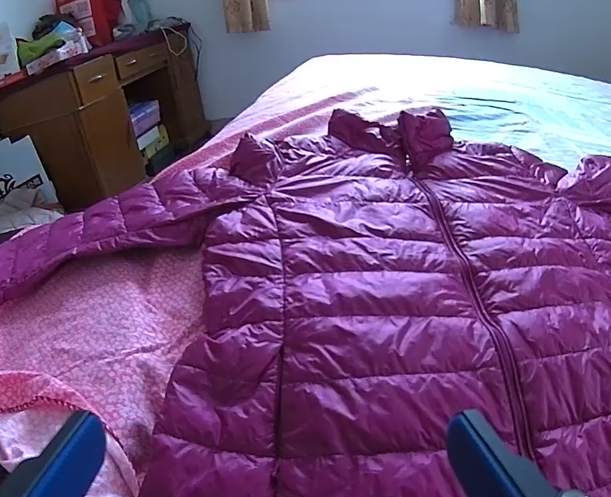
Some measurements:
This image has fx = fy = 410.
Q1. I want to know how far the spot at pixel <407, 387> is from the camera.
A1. About 0.23 metres from the camera.

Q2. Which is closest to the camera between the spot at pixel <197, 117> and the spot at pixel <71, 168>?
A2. I'd say the spot at pixel <71, 168>.

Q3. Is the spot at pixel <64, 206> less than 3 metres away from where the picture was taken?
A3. yes

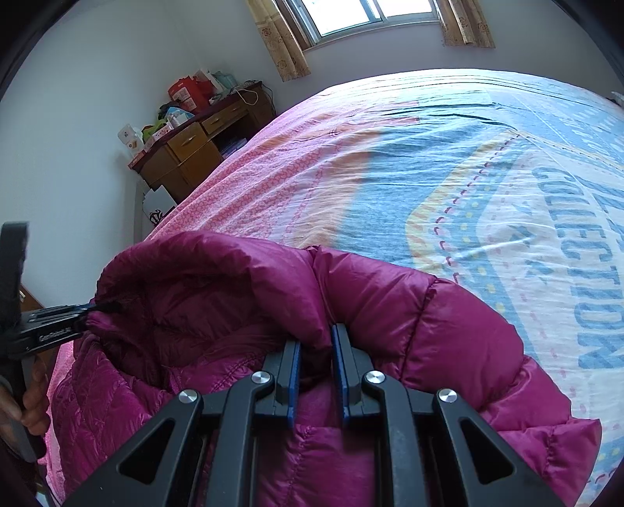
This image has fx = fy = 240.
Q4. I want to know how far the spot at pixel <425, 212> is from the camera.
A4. About 0.15 metres from the camera.

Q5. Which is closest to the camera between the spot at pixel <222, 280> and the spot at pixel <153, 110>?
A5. I'd say the spot at pixel <222, 280>.

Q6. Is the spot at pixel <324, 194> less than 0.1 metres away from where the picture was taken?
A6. no

